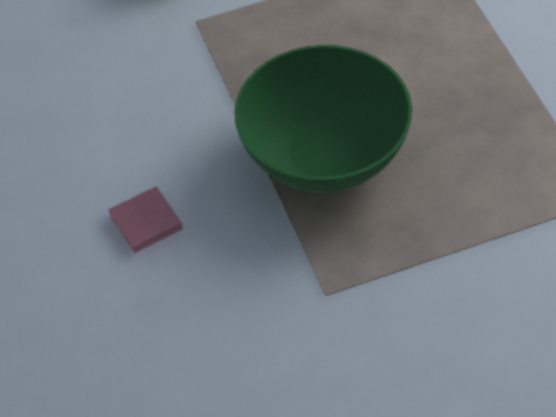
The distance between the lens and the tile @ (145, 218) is 4 feet.
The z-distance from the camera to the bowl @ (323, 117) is 4 feet.
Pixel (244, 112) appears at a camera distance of 4 feet.
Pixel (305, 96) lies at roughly 4 feet from the camera.
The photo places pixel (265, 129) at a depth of 4 feet.
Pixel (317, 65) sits 4 feet from the camera.
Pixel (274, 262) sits 4 feet from the camera.
